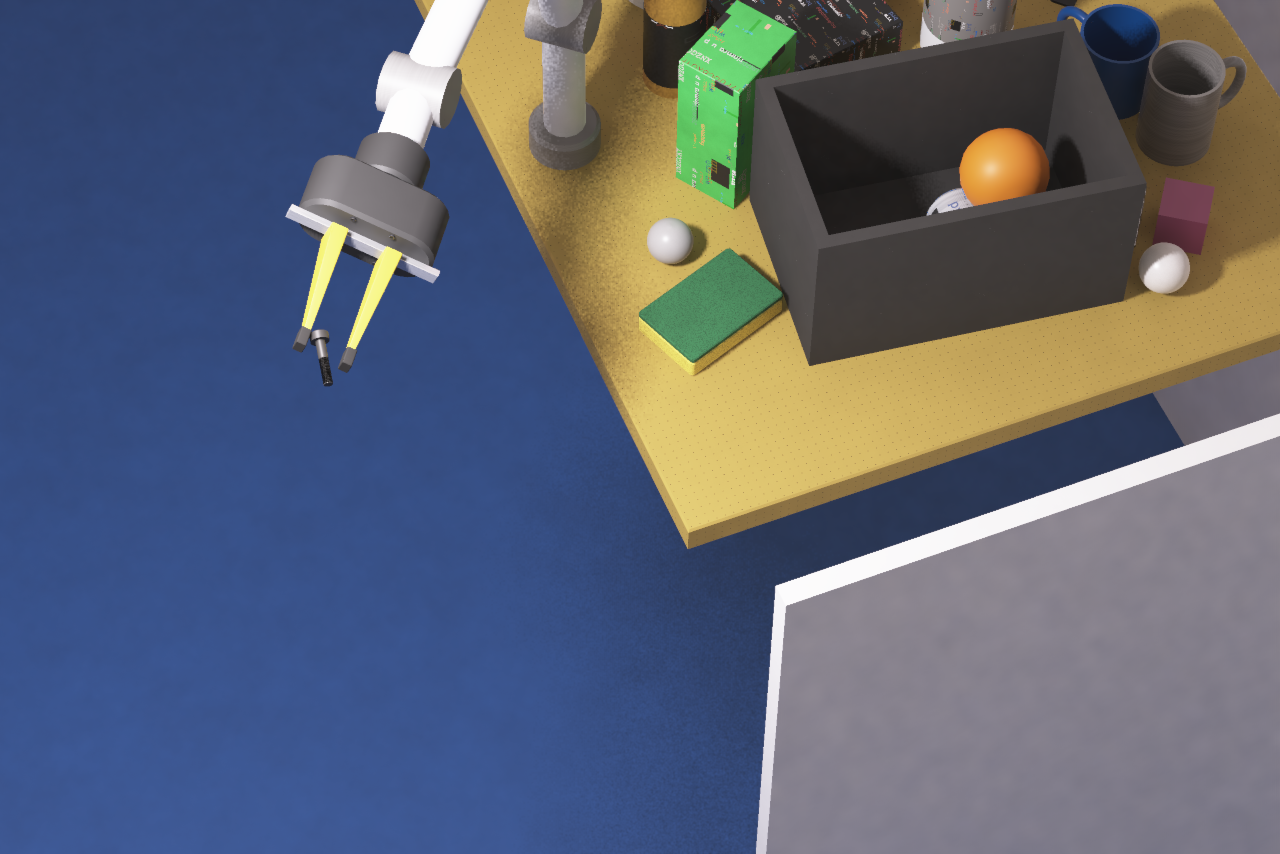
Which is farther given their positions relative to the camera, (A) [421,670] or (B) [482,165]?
(B) [482,165]

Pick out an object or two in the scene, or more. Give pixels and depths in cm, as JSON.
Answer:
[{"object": "sponge", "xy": [710, 311], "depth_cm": 316.7}, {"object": "mug", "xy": [1118, 50], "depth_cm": 336.2}]

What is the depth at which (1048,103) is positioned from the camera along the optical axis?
325.5 cm

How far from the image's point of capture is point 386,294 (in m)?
4.38

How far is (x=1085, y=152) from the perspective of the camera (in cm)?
318.8

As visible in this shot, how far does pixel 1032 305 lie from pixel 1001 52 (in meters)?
0.23

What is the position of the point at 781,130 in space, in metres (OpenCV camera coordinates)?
(0.125, -0.263, 3.103)

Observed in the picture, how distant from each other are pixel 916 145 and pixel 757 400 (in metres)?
0.30

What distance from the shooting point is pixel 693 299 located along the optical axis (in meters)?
3.17

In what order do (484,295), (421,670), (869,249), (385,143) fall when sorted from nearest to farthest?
(385,143) → (869,249) → (421,670) → (484,295)

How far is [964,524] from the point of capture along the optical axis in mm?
2829

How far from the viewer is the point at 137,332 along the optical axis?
4346 mm

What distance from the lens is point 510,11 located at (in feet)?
11.19

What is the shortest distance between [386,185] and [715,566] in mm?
1433

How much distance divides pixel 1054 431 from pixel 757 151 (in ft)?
3.86

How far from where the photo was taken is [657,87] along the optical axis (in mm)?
3341

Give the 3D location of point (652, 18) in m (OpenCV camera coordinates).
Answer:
(0.012, -0.381, 3.269)

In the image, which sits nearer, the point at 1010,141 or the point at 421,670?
the point at 1010,141
